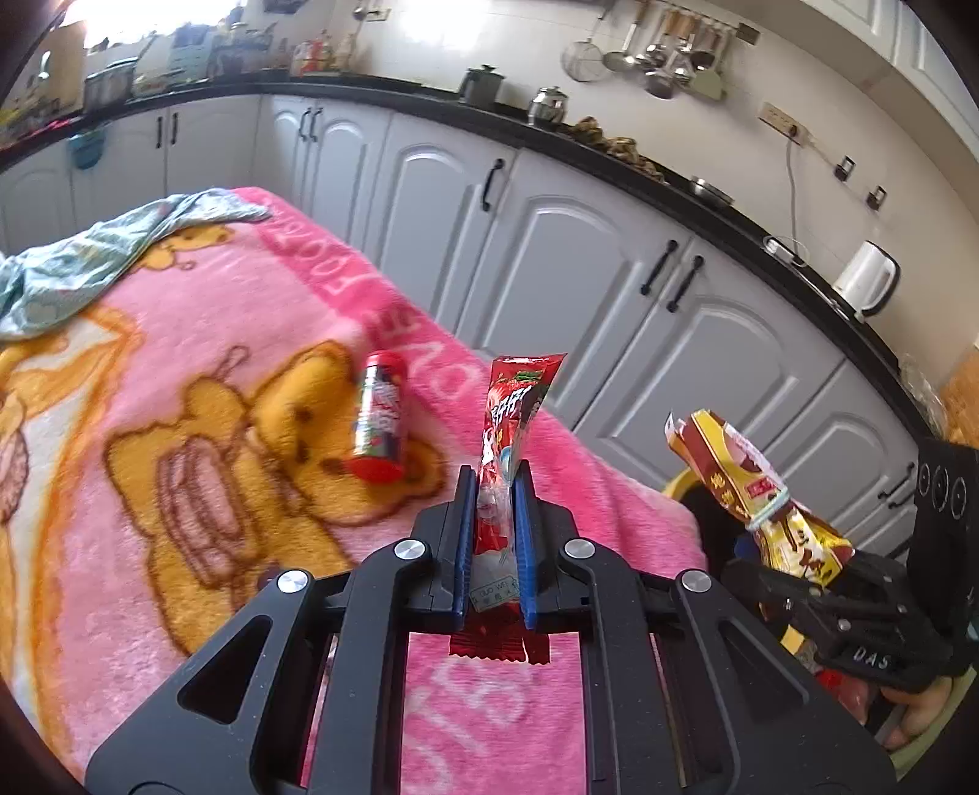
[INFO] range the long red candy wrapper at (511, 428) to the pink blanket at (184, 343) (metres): 0.278
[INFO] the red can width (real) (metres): 0.029
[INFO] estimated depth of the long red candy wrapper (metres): 0.117
